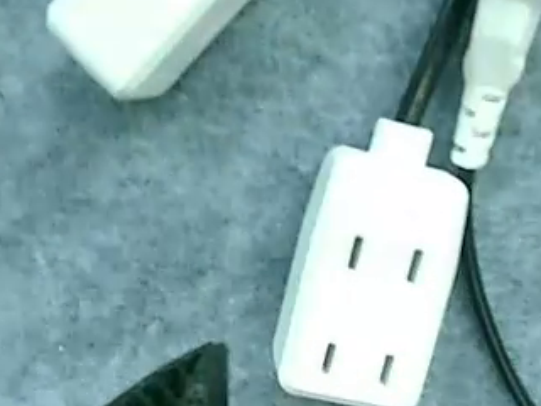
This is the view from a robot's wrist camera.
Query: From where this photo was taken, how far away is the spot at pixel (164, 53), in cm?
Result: 14 centimetres
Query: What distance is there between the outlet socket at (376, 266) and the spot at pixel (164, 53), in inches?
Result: 2 inches
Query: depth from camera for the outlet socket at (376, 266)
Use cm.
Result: 15 centimetres
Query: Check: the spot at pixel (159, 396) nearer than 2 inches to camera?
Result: no
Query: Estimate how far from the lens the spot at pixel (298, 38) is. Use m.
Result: 0.17 metres
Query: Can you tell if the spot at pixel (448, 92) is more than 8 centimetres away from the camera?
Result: yes
